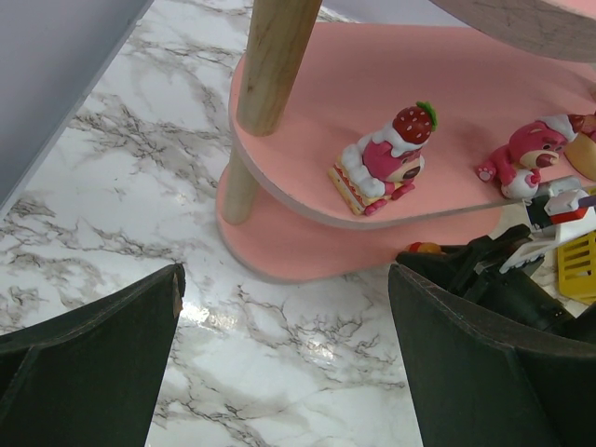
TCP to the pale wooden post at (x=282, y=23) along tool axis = 0.097 meters
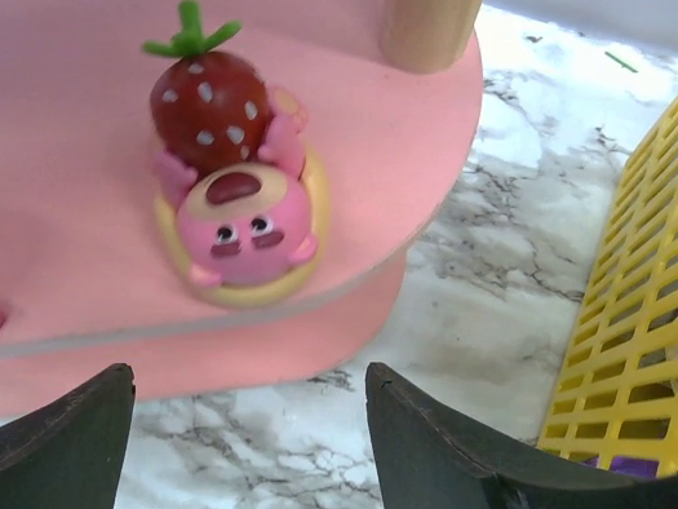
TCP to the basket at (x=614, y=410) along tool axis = 0.023 meters
